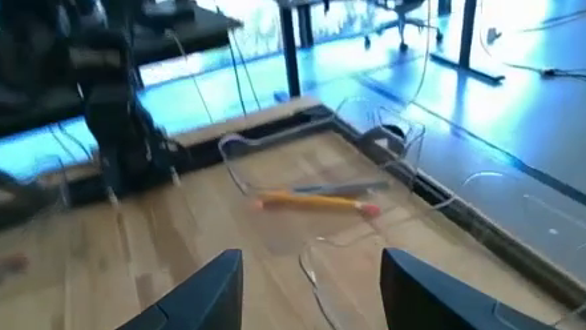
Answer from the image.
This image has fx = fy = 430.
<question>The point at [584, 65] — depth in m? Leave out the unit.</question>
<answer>3.25</answer>
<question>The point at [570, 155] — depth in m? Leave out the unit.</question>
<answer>2.32</answer>
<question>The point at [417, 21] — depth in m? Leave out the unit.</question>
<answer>4.11</answer>
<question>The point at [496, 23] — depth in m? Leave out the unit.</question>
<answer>4.10</answer>
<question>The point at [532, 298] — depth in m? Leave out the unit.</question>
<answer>0.45</answer>
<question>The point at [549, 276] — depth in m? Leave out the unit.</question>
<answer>0.47</answer>
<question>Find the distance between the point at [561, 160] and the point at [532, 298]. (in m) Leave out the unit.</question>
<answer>2.15</answer>
